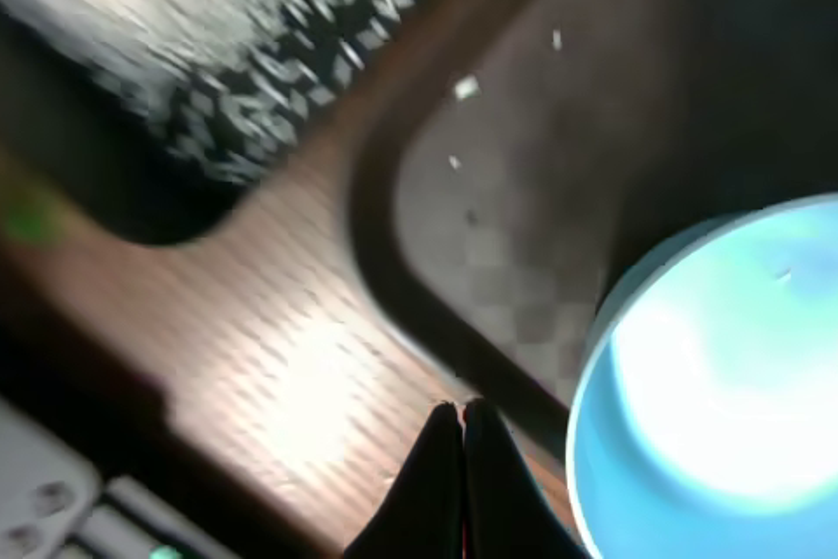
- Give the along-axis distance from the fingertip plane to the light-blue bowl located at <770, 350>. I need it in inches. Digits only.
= 2.7
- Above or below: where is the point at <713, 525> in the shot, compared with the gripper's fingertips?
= below
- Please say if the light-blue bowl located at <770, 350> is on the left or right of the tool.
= right
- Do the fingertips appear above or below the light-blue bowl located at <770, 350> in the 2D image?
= below
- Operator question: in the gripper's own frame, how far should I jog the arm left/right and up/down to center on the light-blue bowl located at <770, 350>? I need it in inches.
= right: 3.8; down: 1.1
